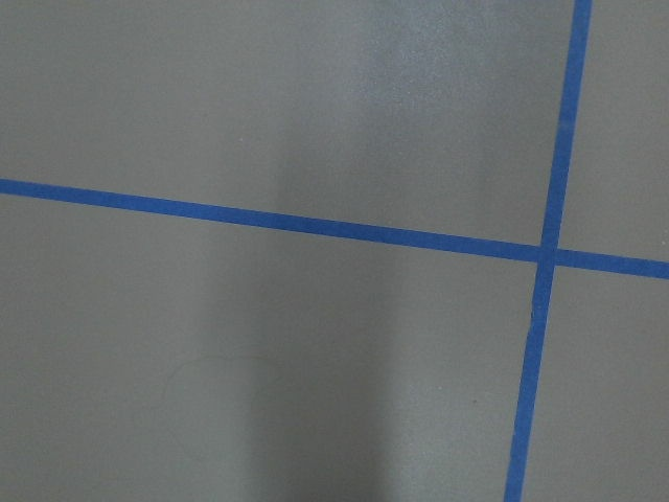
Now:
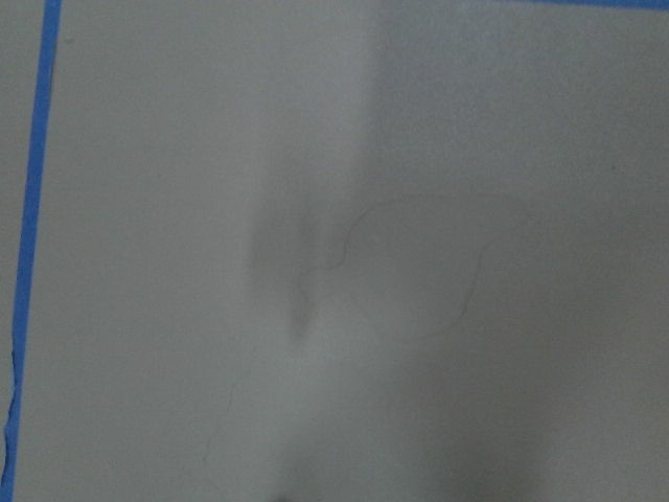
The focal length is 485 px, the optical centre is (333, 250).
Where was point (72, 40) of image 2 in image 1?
out of view
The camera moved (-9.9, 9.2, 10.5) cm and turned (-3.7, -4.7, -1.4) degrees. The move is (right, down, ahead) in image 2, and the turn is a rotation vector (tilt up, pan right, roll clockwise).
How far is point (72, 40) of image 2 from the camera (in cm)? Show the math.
Same point in image 1: out of view, so can't triangulate
Depth ≈ 25.8 cm
